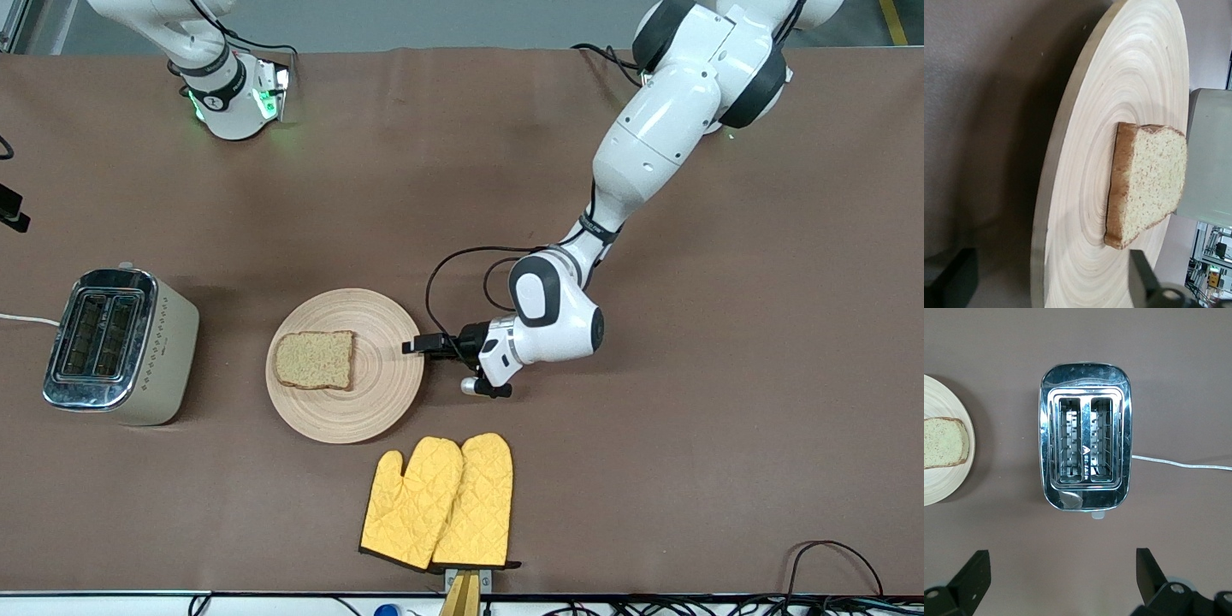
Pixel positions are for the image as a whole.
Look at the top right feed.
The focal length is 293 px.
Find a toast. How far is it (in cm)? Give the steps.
Pixel: (1145, 181)
Opposite edges: (1140, 232), (1154, 124)
Apparent size = sqrt((1154 - 1140)**2 + (232 - 124)**2) = 109 px
Physical size ~ 10.5 cm
Depth = focal length * physical size / apparent size = 293 * 10.5 / 109 = 28.2 cm
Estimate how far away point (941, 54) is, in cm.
11.7
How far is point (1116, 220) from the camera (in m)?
0.25
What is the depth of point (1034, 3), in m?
0.16
